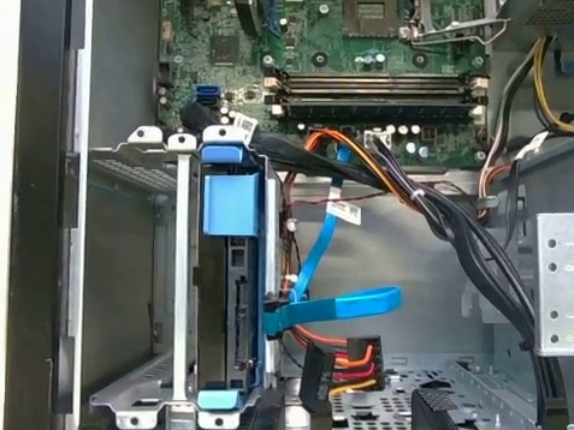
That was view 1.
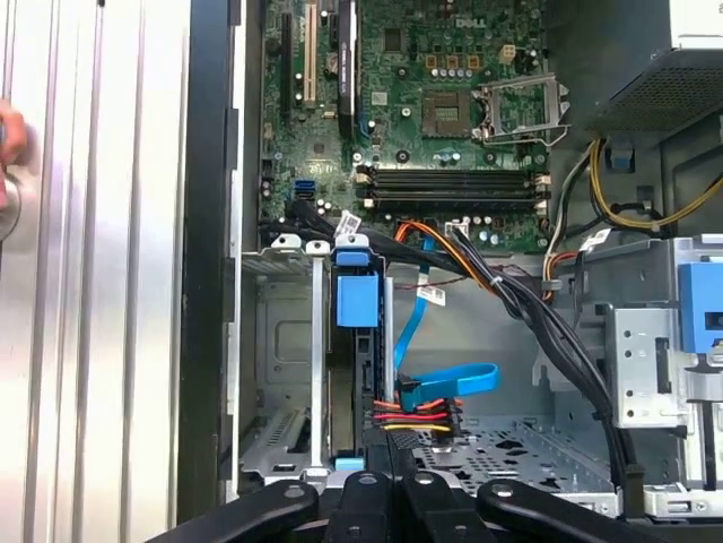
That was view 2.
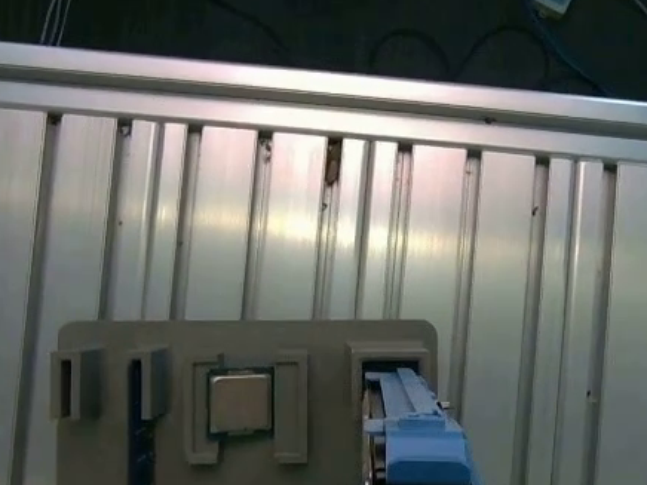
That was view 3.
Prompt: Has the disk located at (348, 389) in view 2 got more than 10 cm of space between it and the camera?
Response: Yes

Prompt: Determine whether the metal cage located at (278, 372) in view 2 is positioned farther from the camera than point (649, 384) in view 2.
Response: Yes

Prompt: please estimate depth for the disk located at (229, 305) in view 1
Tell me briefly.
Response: 21.2 cm, roughly.

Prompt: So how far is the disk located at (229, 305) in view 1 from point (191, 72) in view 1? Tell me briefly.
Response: Close to 21.4 cm.

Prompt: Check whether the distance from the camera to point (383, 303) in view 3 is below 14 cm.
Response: No

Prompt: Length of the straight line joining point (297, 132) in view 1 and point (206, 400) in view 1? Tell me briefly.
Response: roughly 21.0 cm

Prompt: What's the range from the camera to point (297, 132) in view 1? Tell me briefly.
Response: 35.3 cm or so.

